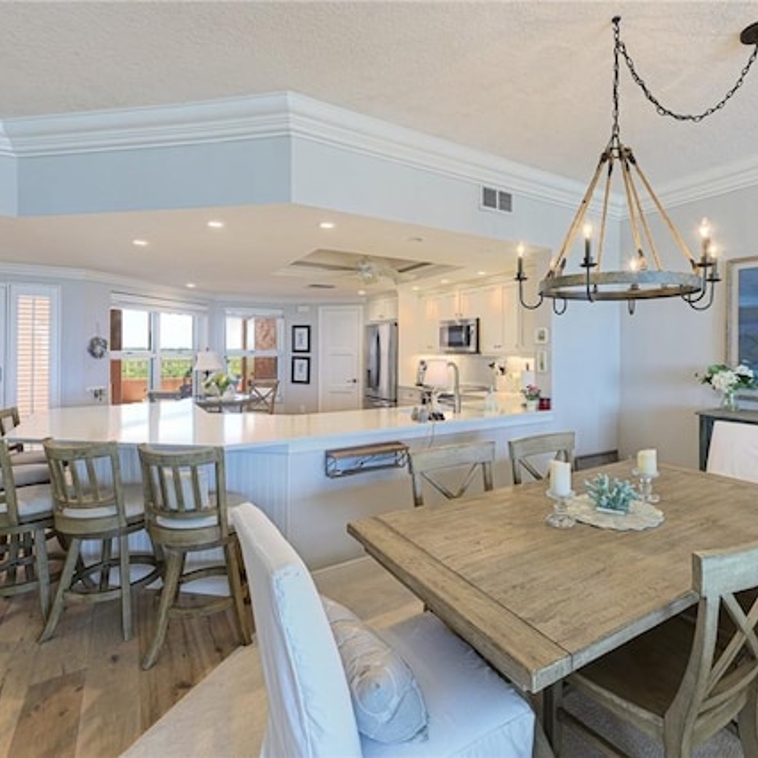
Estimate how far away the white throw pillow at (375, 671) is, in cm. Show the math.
Edges: (345, 606), (385, 745)
Physical span ≈ 35.2 cm
Span in the image = √((385 − 345)² + (745 − 606)²) = 145 px
Focal length ≈ 490 px
Distance from the camera = focal length × physical span / span in the image = 490 × 35.2 / 145 = 119.0 cm
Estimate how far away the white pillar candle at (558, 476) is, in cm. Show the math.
Edges: (561, 460), (559, 498)
Physical span ≈ 16.1 cm
Span in the image = √((561 − 559)² + (498 − 460)²) = 38 px
Distance from the camera = focal length × physical span / span in the image = 490 × 16.1 / 38 = 207.6 cm
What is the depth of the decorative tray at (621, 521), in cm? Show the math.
Edges: (567, 509), (664, 519)
Physical span ≈ 39.5 cm
Span in the image = √((664 − 567)² + (519 − 509)²) = 98 px
Distance from the camera = focal length × physical span / span in the image = 490 × 39.5 / 98 = 197.5 cm
